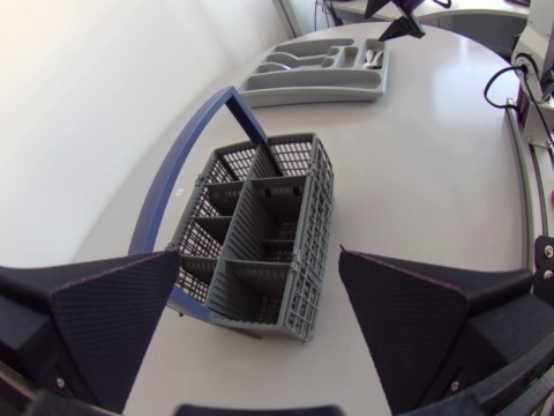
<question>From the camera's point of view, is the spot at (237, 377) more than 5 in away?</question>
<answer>Yes.</answer>
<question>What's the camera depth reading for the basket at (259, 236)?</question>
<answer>12.3 in.</answer>
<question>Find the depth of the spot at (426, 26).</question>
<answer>23.5 in.</answer>
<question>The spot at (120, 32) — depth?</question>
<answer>21.0 in.</answer>
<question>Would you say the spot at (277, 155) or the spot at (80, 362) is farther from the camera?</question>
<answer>The spot at (277, 155).</answer>
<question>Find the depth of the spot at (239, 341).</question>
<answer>11.9 in.</answer>
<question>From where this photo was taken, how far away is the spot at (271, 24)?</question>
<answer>42.2 in.</answer>
